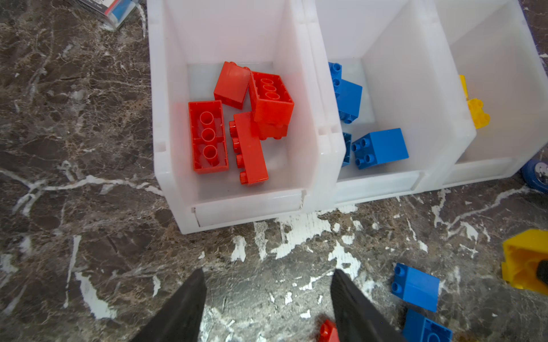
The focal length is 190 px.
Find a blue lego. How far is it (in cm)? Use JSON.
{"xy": [415, 286], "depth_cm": 19.8}
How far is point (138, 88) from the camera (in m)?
0.207
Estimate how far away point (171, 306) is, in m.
0.070
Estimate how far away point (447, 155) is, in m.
0.170
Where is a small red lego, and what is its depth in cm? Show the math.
Location: (244, 131)
Edge pixels: (240, 113), (255, 183)
Apparent size = sqrt((255 - 240)**2 + (183 - 113)**2) = 72 px
Real size ~ 6.3 cm
Depth = focal length * real size / apparent size = 190 * 6.3 / 72 = 16.6 cm
